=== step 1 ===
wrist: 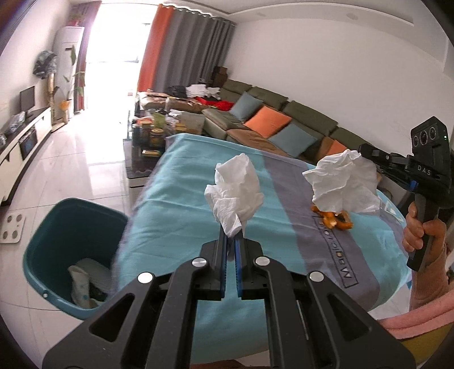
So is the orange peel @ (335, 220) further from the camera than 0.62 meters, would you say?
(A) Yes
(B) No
B
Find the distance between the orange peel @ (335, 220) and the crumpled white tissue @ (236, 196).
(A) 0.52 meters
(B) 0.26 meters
B
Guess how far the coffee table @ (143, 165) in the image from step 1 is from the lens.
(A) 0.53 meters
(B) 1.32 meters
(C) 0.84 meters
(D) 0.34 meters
C
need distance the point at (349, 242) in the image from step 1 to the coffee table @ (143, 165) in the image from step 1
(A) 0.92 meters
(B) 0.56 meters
A
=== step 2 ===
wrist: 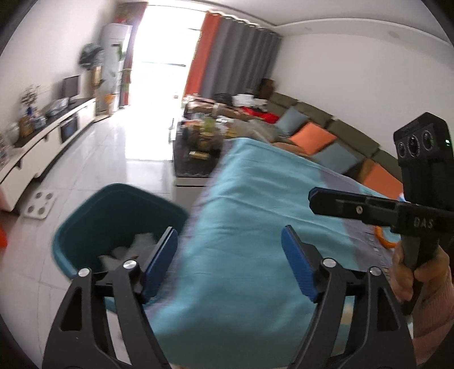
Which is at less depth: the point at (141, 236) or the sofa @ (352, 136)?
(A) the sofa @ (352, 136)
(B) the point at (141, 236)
B
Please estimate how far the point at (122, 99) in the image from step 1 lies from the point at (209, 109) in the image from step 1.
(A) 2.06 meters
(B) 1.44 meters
A
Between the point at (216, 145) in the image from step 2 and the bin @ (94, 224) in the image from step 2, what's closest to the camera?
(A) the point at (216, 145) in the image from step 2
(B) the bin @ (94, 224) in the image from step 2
B
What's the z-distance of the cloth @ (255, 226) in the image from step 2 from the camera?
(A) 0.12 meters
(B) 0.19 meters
B
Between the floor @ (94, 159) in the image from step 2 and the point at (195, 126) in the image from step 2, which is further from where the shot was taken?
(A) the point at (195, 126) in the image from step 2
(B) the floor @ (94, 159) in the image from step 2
B
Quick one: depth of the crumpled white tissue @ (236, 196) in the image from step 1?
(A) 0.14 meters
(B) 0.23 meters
A
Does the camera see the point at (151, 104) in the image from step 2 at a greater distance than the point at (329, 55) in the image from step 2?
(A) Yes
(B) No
A
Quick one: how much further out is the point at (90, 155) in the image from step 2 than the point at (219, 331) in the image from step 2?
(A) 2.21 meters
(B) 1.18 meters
B
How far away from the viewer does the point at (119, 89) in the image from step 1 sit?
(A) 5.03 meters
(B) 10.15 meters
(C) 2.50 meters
C
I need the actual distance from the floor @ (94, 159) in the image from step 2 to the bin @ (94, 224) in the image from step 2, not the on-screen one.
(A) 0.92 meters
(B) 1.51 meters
B
